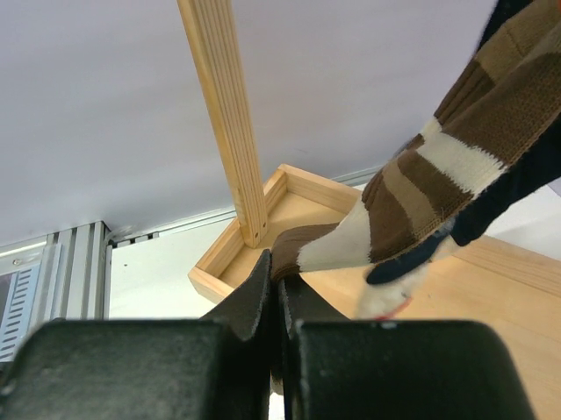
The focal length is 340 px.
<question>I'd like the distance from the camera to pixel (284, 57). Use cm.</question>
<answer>From where the picture was taken, pixel (284, 57) is about 46.2 cm away.</answer>
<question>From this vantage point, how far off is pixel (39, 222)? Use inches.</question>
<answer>From where the picture was taken, pixel (39, 222) is about 21.6 in away.</answer>
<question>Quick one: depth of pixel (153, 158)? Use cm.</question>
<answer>Pixel (153, 158) sits 51.9 cm from the camera.</answer>
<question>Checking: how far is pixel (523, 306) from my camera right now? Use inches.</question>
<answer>Looking through the camera, pixel (523, 306) is about 16.8 in away.</answer>
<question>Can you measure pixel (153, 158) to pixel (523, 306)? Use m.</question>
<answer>The estimated distance from pixel (523, 306) to pixel (153, 158) is 0.545 m.</answer>
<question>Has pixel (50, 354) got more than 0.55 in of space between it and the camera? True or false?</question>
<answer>true</answer>
